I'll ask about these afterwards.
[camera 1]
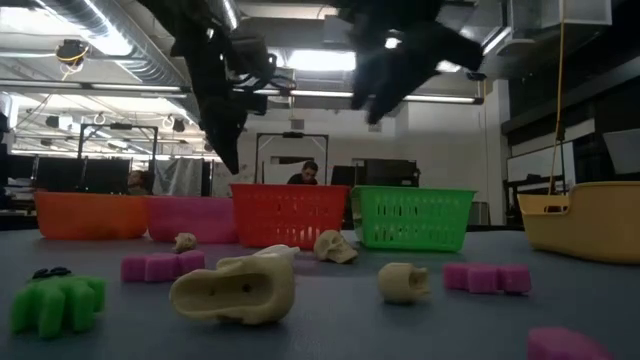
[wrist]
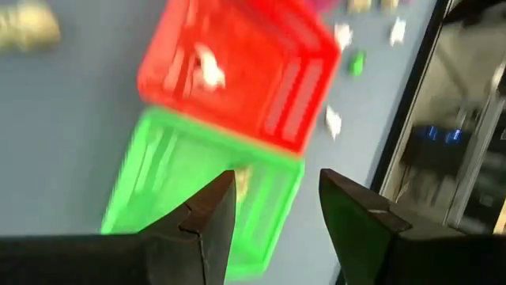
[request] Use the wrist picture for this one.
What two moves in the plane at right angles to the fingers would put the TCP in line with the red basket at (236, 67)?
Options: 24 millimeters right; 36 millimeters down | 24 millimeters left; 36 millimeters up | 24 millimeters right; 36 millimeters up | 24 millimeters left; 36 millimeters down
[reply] 24 millimeters left; 36 millimeters up
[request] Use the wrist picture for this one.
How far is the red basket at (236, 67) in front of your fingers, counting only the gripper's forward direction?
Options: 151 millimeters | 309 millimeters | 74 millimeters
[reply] 151 millimeters
